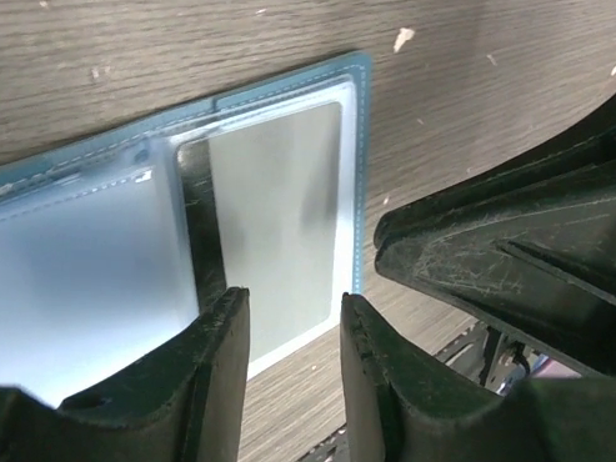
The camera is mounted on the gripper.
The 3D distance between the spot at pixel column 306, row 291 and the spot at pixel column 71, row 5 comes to 4.9 inches.
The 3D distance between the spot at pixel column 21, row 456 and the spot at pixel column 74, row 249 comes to 3.7 inches.
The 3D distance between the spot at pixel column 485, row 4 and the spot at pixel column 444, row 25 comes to 1.0 inches.
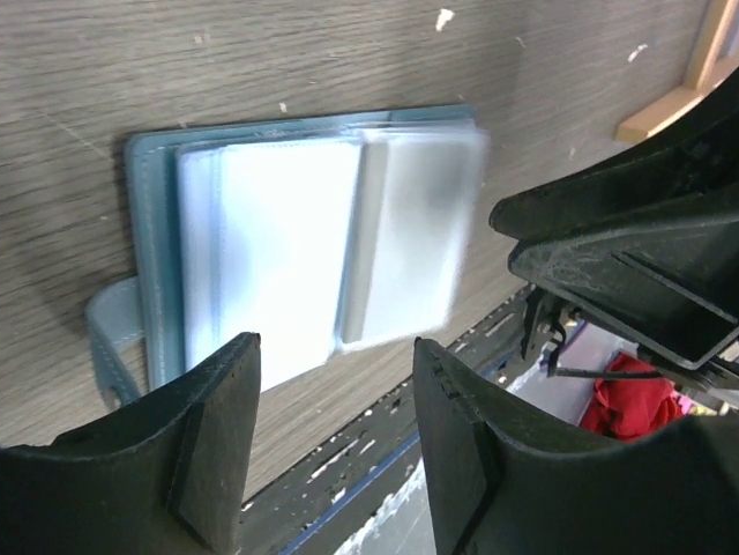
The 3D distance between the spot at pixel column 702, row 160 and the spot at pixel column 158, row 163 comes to 8.2 inches.
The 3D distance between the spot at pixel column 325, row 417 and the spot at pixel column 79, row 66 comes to 7.4 inches.
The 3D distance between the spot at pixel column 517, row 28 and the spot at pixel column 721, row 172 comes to 4.2 inches.
